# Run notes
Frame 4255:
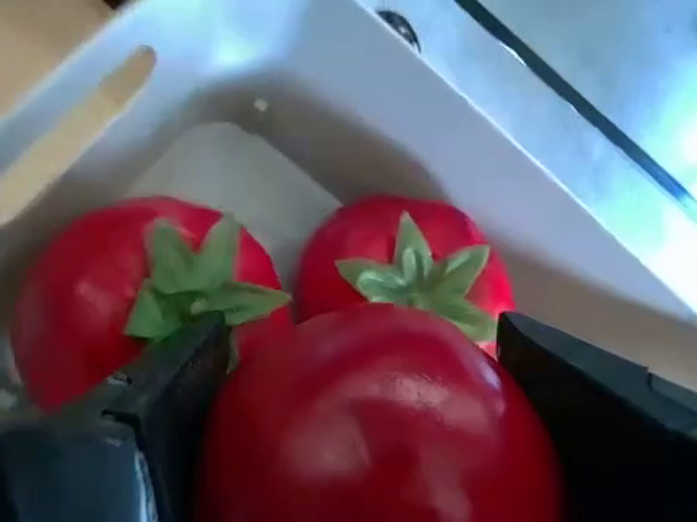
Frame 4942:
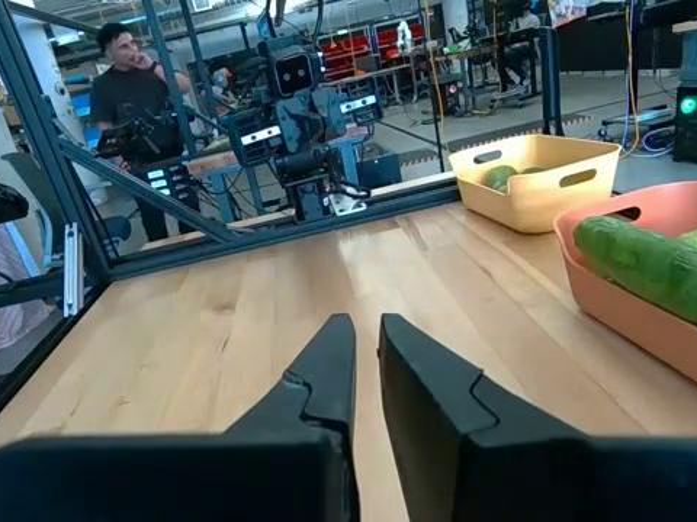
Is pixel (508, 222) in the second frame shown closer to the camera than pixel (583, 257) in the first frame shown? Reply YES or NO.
NO
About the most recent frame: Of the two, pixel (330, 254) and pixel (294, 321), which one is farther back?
pixel (330, 254)
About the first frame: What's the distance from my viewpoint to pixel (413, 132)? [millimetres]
150
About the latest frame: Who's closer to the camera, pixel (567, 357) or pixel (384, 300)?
pixel (567, 357)
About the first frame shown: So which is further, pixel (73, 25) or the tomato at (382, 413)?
pixel (73, 25)
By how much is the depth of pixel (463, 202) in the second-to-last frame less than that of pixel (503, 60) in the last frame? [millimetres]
4299
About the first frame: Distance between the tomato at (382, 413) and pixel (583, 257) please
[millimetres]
121
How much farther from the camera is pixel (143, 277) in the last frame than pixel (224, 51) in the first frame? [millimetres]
586
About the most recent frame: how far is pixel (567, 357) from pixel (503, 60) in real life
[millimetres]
4703
